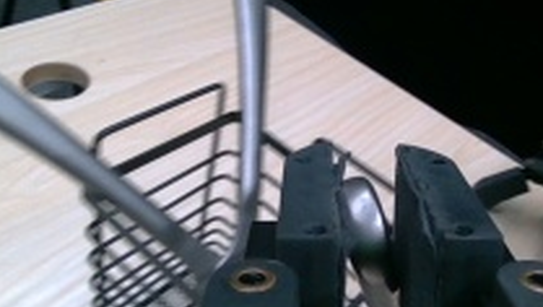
point column 326, row 248 depth value: 8 centimeters
nearer to lens (point column 333, row 284 / point column 492, row 180): point column 333, row 284
point column 388, row 141 depth from viewpoint: 47 centimeters
camera range to point column 63, row 87: 45 centimeters
distance point column 331, row 105 to point column 333, row 284: 42 centimeters
range to point column 331, row 105: 49 centimeters
line length point column 326, row 248 to point column 388, row 141: 40 centimeters
range to point column 474, row 170: 46 centimeters
